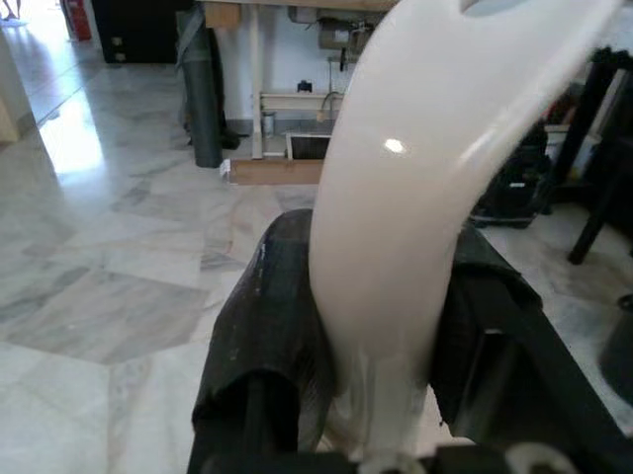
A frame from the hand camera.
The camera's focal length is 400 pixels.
1. Please tell me the depth of point <151, 391> as seen from the camera. A rough figure will do.
That's 90 centimetres.
2. Camera-to-point <358, 428> range? A rough figure will do.
7 centimetres.
3. How far apart, point to point, are point <358, 428> and point <151, 391>? A rough figure will do.
It comes to 96 centimetres.
4. What distance is there between point <141, 428> and point <316, 272>? A rough figure will do.
95 centimetres
5. Given point <140, 327> and point <141, 428>, return the one farther from the camera.
point <140, 327>
6. How far is point <32, 349> away from point <140, 327>? A rough figure will do.
Around 25 centimetres, point to point.
